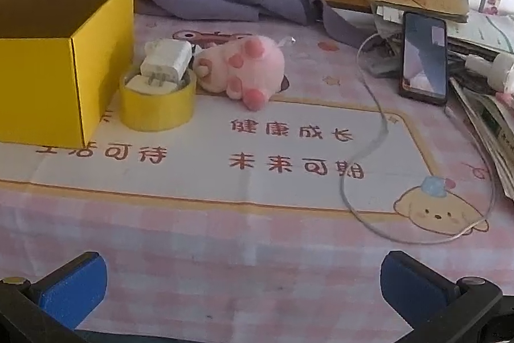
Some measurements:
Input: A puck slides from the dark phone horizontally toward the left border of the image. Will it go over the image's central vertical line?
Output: yes
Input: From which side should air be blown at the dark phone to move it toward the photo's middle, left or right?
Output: right
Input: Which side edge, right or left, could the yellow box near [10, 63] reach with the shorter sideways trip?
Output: left
